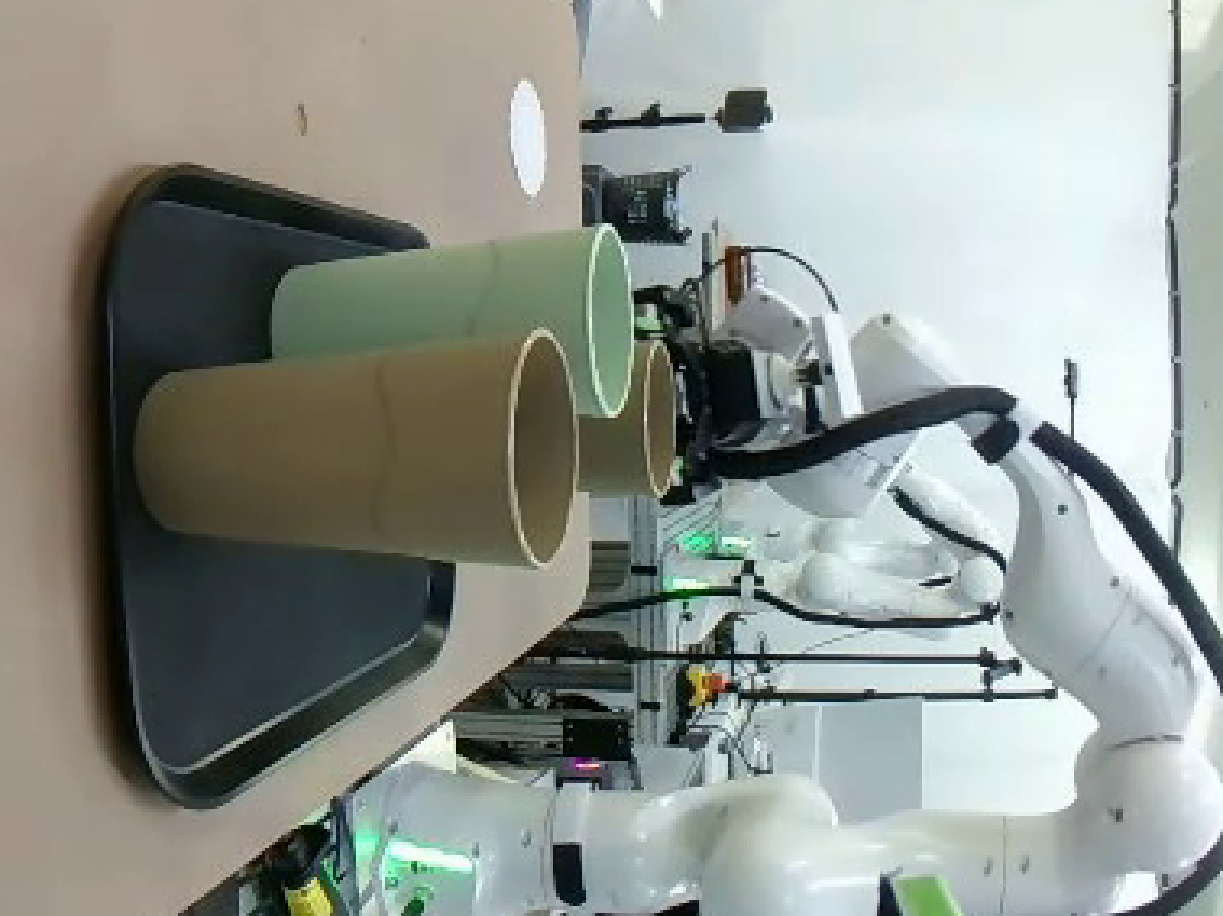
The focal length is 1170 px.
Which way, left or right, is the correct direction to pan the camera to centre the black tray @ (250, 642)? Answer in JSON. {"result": "left"}
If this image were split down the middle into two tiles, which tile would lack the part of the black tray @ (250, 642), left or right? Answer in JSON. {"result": "right"}
